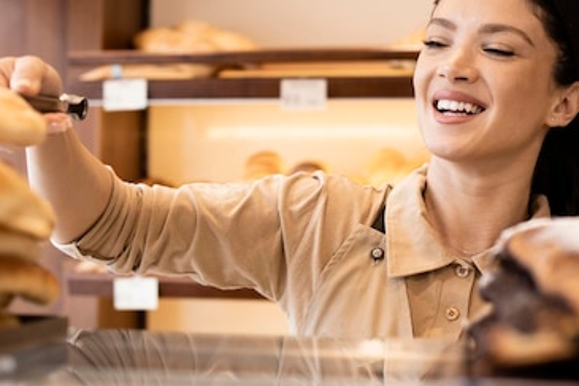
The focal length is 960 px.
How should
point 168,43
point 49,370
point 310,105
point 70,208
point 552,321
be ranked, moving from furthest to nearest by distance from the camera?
point 168,43 → point 310,105 → point 70,208 → point 49,370 → point 552,321

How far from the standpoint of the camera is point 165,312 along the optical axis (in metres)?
3.62

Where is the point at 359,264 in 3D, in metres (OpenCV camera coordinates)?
(0.13, 0.14, 1.82)

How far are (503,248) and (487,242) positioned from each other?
3.67ft

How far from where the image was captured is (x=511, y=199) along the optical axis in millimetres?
1823

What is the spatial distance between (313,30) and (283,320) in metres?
1.08

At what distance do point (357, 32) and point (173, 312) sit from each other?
4.11 ft

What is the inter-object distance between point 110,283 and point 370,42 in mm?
1323

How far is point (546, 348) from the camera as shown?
1.80ft

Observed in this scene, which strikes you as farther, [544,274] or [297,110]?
[297,110]

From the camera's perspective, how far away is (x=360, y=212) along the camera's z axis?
188 cm

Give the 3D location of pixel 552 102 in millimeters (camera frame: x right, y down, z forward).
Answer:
(516, -177, 1866)

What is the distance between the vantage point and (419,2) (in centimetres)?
349

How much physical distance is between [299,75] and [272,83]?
106mm

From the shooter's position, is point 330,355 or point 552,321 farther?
point 330,355

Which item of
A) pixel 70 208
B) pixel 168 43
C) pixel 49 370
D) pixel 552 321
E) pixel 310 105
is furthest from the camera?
pixel 168 43

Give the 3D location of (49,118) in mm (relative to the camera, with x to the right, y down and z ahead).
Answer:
(-324, -101, 1304)

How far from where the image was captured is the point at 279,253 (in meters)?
1.93

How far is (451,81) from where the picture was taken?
1.68m

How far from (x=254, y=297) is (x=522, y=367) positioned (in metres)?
2.42

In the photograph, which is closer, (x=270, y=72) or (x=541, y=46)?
(x=541, y=46)

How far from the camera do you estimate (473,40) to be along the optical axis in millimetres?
1748

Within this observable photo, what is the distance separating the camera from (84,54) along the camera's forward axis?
3086 mm
